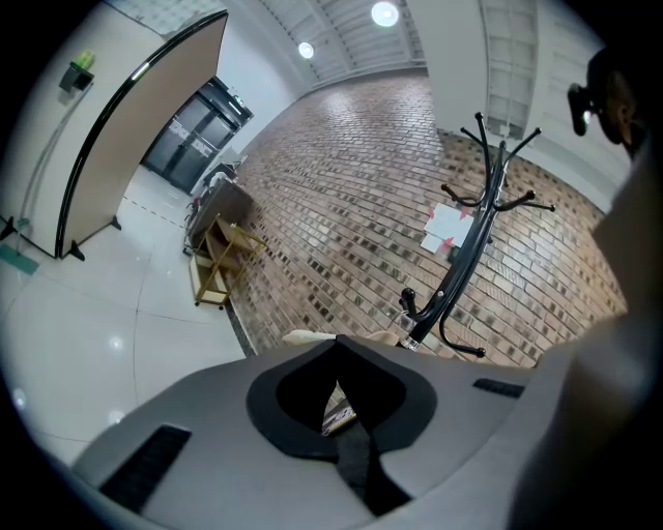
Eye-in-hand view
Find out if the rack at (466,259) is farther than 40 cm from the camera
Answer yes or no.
No.
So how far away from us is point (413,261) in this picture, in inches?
28.4 in.
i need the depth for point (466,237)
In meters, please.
0.277 m.
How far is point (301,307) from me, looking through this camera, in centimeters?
92.7 cm.
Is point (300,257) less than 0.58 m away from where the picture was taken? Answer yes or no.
No.
